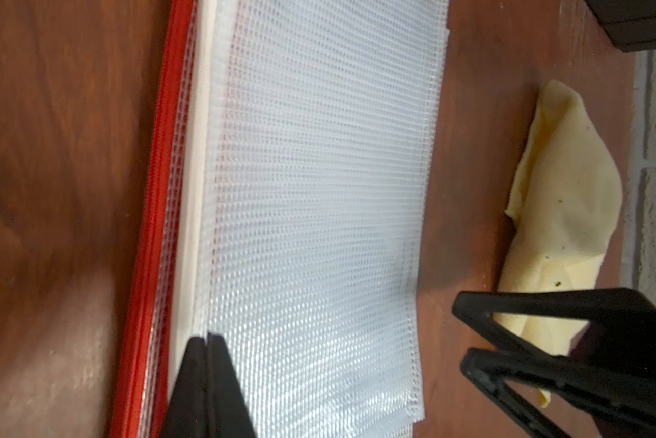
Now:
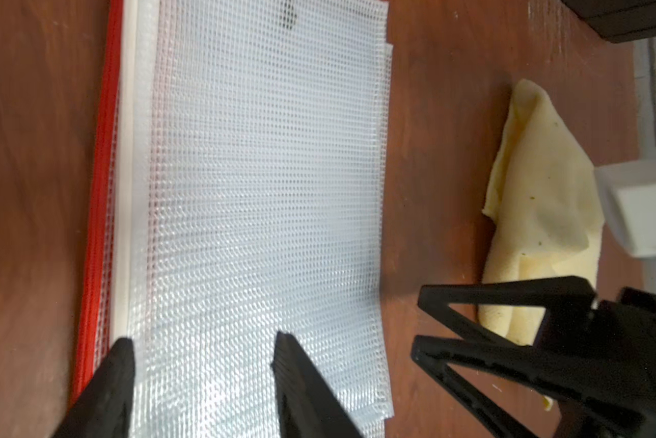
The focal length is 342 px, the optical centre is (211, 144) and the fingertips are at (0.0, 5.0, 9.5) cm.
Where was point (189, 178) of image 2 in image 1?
[256, 160]
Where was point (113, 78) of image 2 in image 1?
[182, 34]
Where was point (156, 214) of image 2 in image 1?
[223, 200]
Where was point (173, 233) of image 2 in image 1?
[238, 223]
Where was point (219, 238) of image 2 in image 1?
[279, 230]
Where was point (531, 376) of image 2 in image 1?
[615, 402]
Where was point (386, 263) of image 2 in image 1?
[422, 262]
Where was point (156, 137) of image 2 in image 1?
[228, 109]
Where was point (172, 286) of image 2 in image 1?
[234, 283]
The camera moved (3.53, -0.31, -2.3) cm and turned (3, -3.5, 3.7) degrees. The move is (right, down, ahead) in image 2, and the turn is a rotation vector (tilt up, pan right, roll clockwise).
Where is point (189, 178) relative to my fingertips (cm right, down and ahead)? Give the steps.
In image 1: (256, 160)
Lens distortion: small
With the camera's turn undone = (256, 160) rotated by (-3, 3.5, -3.7) degrees = (279, 175)
Shift in x = 279 - 189 = 90 px
Pixels from centre = 279 - 211 = 68 px
Depth = (focal length · move right - pixels from centre · move ahead) / shift = (342 · 3.53 - 68 · (-2.3)) / 90 = (1207.26 - (-156.4)) / 90 = 1363.66 / 90 = 15.2 cm
Right of the camera = (x - centre x) · depth / focal length = (189 - 211) · 15.2 / 342 = -1.0 cm
Down from the camera = (y - centre y) · depth / focal length = (178 - 144) · 15.2 / 342 = 1.5 cm
Offset = (right, down, depth) - fingertips = (-1.0, 1.5, 15.2) - (0.0, 5.0, 9.5) = (-1.0, -3.5, 5.7) cm
Would the fingertips close on that exact spot? no
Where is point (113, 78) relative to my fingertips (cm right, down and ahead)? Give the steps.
In image 1: (182, 34)
Lens distortion: small
With the camera's turn undone = (182, 34) rotated by (-3, 3.5, -3.7) degrees = (197, 55)
Shift in x = 197 - 113 = 84 px
Pixels from centre = 197 - 211 = -14 px
Depth = (focal length · move right - pixels from centre · move ahead) / shift = (342 · 3.53 - (-14) · (-2.3)) / 84 = (1207.26 - 32.2) / 84 = 1175.06 / 84 = 14.0 cm
Right of the camera ≈ -4.0 cm
Down from the camera ≈ -2.5 cm
Offset = (right, down, depth) - fingertips = (-4.0, -2.5, 14.0) - (0.0, 5.0, 9.5) = (-4.0, -7.5, 4.5) cm
Would the fingertips close on that exact spot? no
